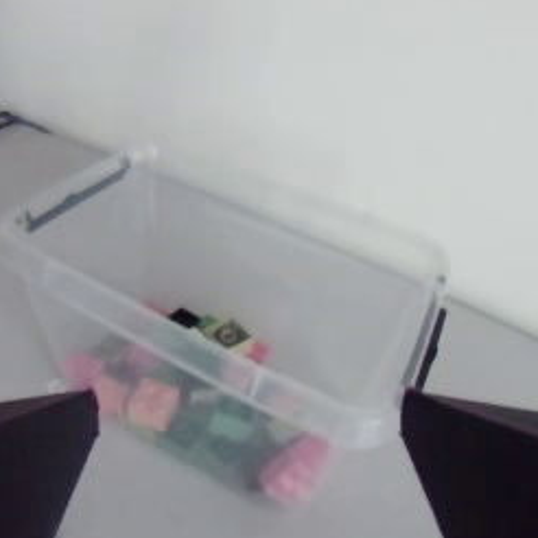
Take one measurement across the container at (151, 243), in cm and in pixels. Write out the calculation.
True size ≈ 22.8 cm
Edge pixels: (158, 446), (251, 177)
Apparent size = √((251 - 158)² + (446 - 177)²) = 285 px
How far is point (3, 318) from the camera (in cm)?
47.7
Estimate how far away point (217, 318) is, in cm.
47.8
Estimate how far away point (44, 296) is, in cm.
32.5
